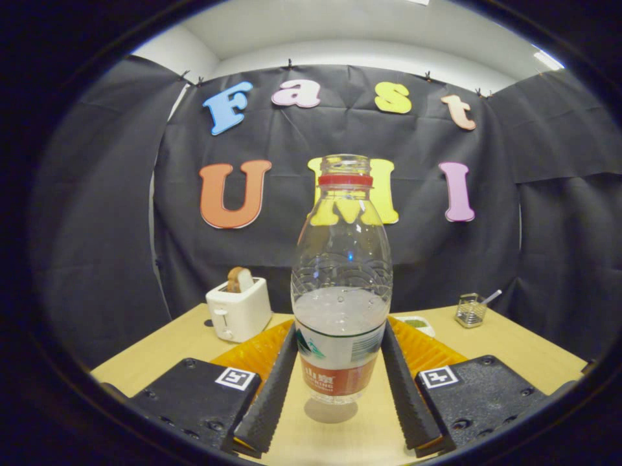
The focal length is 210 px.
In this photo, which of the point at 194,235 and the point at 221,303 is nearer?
the point at 221,303

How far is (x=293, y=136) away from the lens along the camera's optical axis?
2.570 ft

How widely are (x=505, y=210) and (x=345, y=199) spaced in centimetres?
110.2

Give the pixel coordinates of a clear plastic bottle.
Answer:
(341, 285)

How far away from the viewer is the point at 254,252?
787 millimetres

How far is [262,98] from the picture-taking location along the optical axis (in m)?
0.79

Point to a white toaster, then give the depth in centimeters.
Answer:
(239, 314), 49.6 centimeters

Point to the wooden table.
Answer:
(176, 350)

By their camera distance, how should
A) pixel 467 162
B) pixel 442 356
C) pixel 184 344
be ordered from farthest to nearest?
pixel 467 162
pixel 184 344
pixel 442 356

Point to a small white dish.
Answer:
[417, 323]

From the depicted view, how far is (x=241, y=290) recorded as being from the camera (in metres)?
0.56

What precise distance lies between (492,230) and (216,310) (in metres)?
1.15

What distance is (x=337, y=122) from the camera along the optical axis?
2.539ft

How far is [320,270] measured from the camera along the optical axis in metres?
0.10

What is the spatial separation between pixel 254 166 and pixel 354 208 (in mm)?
794

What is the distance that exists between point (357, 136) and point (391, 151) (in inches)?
6.13

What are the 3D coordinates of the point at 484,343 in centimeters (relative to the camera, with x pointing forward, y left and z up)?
(33.2, -46.3, -35.8)

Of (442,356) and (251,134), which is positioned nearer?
(442,356)

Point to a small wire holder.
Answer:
(471, 311)

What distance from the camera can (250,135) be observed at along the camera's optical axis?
31.36 inches

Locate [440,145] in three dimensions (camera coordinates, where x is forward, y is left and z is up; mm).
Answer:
(724, -569, 464)

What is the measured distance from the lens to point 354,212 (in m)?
0.10
